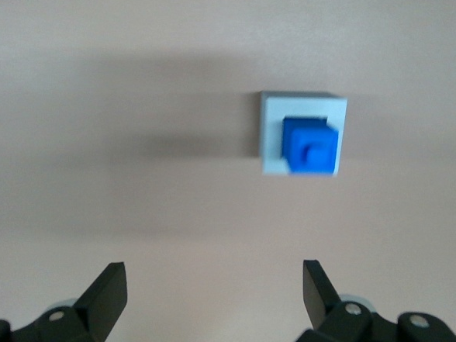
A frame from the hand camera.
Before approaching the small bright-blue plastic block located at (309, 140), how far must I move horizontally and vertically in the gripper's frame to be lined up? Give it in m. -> right by 0.081, then up by 0.050
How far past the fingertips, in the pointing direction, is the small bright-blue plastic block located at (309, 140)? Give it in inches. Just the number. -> 5.8
